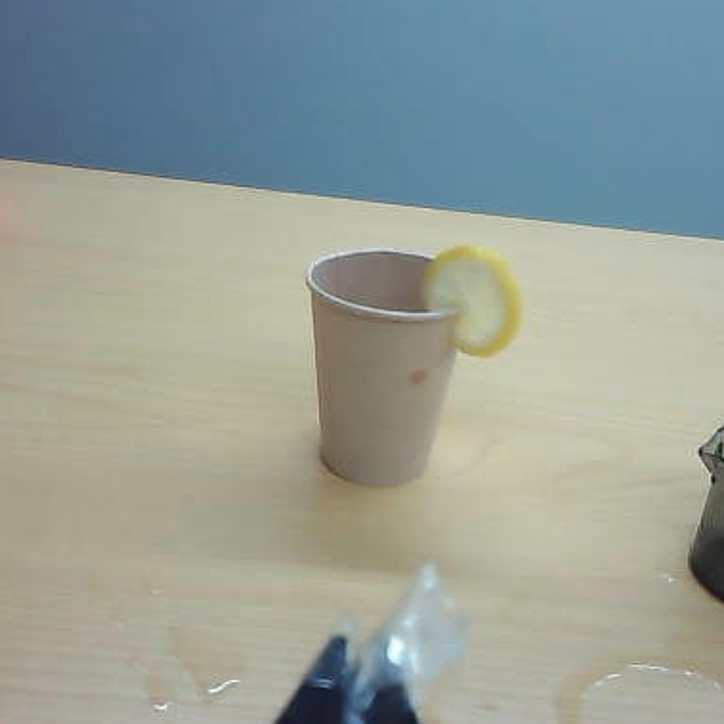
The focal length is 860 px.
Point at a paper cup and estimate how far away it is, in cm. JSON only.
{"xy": [383, 350], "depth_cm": 36.3}
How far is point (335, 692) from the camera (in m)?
0.086
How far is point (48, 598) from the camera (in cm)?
31.8
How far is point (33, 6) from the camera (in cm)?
71.2
